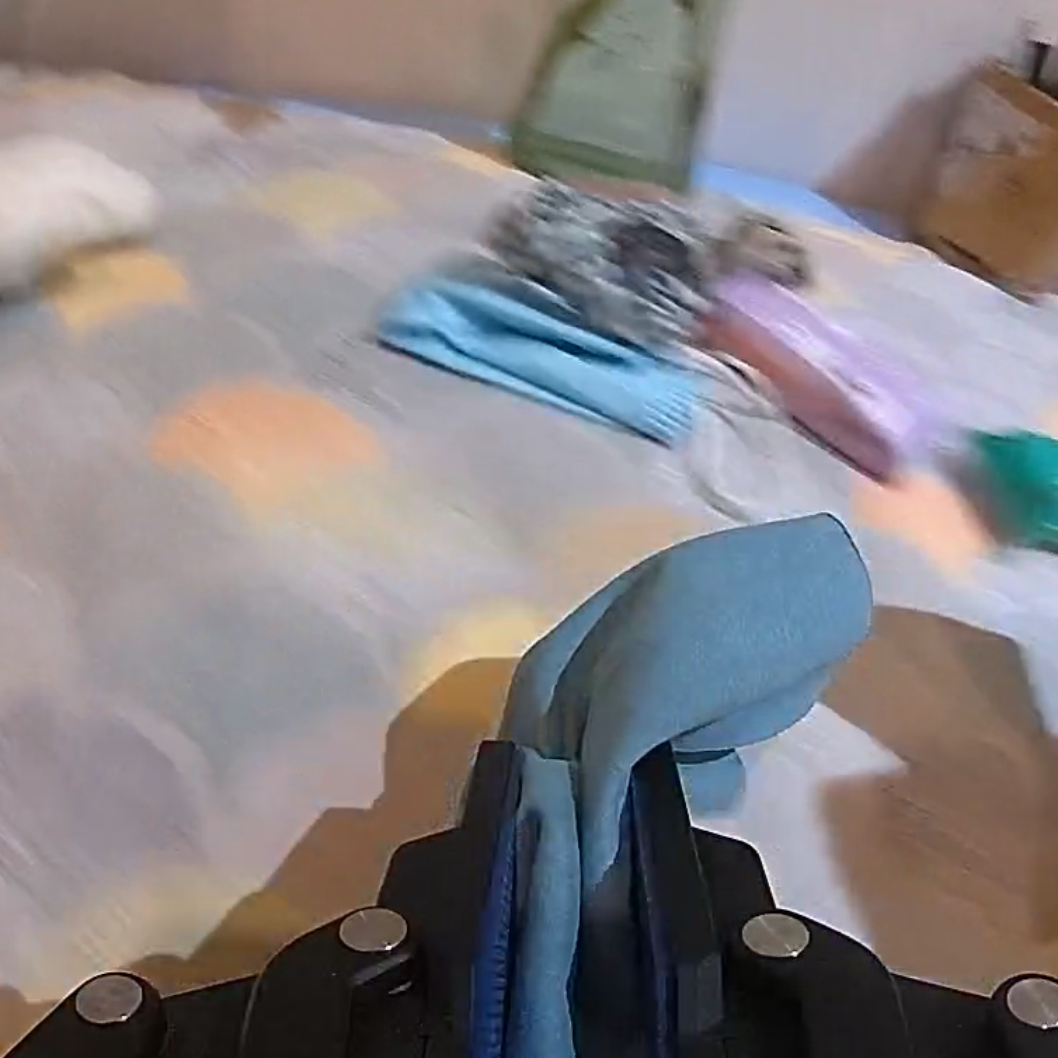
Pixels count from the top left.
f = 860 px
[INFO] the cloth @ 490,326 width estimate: 0.031 meters.
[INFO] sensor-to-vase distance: 0.355 meters.
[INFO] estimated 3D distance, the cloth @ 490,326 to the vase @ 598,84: 0.184 meters.
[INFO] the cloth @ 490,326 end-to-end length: 0.093 meters.
